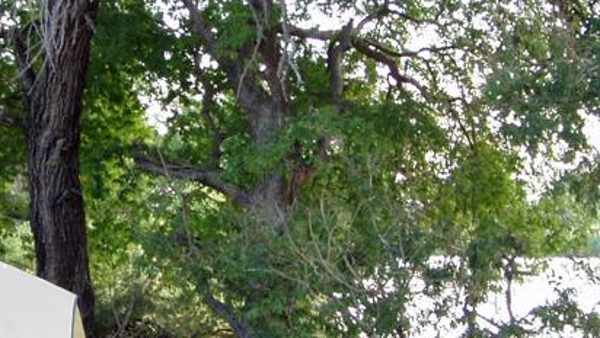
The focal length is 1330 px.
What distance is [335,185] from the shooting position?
43.8 feet

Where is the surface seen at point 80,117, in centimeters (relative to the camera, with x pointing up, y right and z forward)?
(58, -244, 1475)

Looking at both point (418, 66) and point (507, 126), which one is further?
point (418, 66)

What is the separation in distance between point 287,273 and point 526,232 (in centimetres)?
265

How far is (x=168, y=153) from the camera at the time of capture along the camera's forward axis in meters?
15.0

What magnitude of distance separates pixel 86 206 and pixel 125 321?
232cm

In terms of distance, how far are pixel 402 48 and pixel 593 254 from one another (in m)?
3.40

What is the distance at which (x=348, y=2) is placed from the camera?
1332 centimetres

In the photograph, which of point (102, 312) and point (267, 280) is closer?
point (267, 280)

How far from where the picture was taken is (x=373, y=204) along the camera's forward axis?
1177 centimetres

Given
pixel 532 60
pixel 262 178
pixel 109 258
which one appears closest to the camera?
pixel 532 60

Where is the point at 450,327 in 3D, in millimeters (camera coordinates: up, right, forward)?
(-1344, 1280, 11337)

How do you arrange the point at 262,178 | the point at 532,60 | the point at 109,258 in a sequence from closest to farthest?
the point at 532,60 → the point at 262,178 → the point at 109,258

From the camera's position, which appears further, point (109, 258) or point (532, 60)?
point (109, 258)

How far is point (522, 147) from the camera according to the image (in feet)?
43.7

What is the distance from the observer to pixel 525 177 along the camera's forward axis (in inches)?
569

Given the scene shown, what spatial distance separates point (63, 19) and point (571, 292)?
524 cm

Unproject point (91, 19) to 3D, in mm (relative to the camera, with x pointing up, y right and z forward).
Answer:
(1514, -2122, 13500)

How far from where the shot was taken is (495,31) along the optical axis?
1297cm

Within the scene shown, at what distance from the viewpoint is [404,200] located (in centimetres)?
1221

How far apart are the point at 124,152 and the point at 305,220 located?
3.53 meters

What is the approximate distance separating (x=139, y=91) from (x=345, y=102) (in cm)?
271

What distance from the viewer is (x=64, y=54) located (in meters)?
13.5
